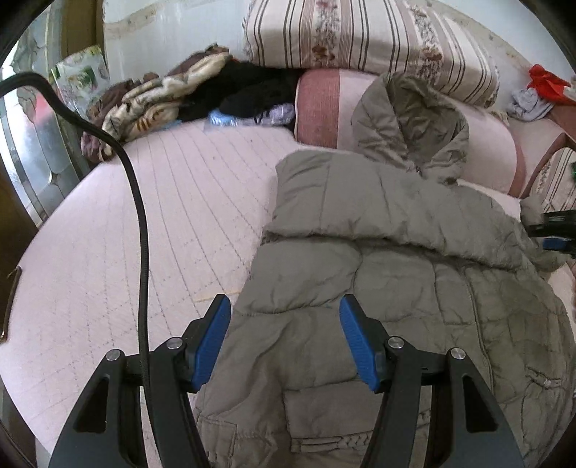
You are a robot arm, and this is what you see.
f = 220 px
Point <190, 83> or point <414, 194>, farther from camera?
(A) point <414, 194> (B) point <190, 83>
=> B
Point <435, 133> or point <369, 182>, farther from camera?
(A) point <435, 133> (B) point <369, 182>
=> A
Point <288, 171> or point <127, 325>, farther from camera?
(A) point <288, 171> (B) point <127, 325>
=> A
What depth does the camera see point <282, 397> at?
(A) 1.3 inches (B) 4.9 inches (C) 9.3 inches (D) 2.5 inches
=> B
Work out how far point <127, 325> is from point <288, 171>.
(A) 10.7 inches (B) 22.2 inches
=> A
how far away is point <414, 194> from point <190, 83>
(A) 23.9 inches (B) 43.8 inches (C) 80.4 inches
=> A
